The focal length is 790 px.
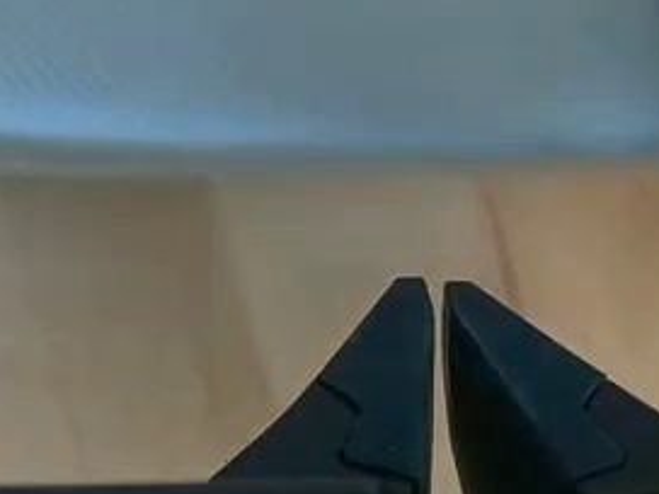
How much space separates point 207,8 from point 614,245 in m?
0.081

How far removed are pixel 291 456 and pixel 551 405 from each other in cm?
2.4

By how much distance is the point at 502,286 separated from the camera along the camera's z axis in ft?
0.444

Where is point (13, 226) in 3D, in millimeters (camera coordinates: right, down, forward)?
(-46, -3, 117)

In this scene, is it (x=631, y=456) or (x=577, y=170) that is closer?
(x=631, y=456)

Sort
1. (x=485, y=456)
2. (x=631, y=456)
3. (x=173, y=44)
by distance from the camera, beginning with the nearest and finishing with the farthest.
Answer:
1. (x=631, y=456)
2. (x=485, y=456)
3. (x=173, y=44)

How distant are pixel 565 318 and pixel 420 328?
0.060 m

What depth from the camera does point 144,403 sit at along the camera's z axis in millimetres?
123

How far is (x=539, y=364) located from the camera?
7.8cm

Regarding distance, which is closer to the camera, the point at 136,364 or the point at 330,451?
the point at 330,451

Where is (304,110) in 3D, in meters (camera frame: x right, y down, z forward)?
(-0.004, -0.021, 0.122)

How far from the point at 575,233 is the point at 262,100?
5.9cm

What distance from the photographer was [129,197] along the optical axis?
0.393 feet

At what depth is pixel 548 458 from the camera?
0.216 ft

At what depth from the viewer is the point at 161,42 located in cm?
11.7

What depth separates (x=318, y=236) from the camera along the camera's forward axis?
127mm

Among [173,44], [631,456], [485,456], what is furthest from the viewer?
[173,44]

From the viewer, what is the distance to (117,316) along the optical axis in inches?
4.80

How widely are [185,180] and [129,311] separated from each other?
0.021 metres

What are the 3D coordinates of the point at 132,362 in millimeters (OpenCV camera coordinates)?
(-29, 17, 123)

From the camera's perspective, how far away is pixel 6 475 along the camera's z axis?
0.120 meters

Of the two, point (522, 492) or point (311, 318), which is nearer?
point (522, 492)
